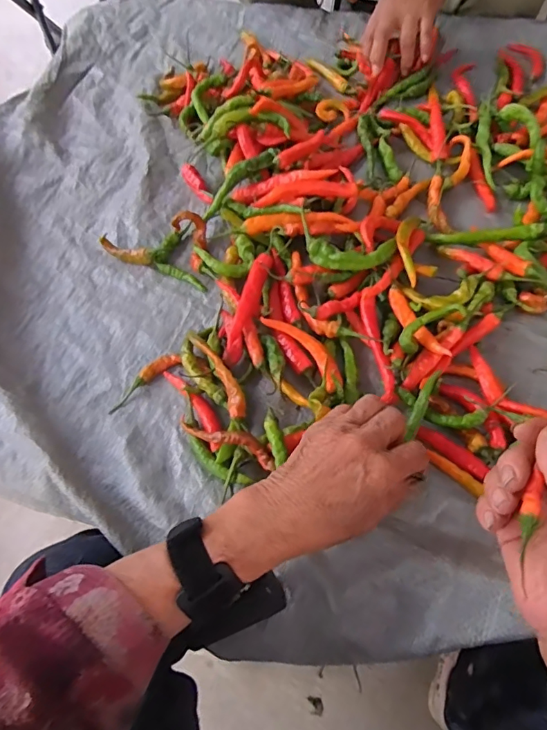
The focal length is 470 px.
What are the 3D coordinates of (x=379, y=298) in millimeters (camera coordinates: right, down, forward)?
(105, -64, 456)

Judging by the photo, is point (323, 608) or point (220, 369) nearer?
point (323, 608)

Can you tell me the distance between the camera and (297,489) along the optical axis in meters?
0.308

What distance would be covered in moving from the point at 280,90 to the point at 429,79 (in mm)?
200

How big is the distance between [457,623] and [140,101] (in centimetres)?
70.9

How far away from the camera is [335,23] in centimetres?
74.9

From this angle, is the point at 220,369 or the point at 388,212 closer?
the point at 220,369

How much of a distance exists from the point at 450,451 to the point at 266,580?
0.176 meters

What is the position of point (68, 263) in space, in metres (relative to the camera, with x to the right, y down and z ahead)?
(-0.218, -0.108, 0.549)

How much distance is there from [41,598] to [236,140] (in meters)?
0.501

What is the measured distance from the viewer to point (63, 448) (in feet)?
1.398

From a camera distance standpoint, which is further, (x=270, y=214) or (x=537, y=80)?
(x=537, y=80)

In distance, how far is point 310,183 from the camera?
50.2 cm

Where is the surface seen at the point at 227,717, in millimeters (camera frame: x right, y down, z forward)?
(-64, 511, 678)

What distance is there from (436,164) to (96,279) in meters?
0.398

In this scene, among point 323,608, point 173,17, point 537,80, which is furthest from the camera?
point 173,17

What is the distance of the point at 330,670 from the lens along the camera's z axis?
67.7cm

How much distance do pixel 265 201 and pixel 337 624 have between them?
1.321 ft

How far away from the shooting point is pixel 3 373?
462 millimetres

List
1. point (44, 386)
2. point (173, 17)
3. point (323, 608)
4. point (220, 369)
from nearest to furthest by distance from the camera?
point (323, 608), point (220, 369), point (44, 386), point (173, 17)

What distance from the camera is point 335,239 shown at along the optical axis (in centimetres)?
50.4

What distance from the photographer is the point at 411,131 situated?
570 mm

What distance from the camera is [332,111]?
1.987 feet
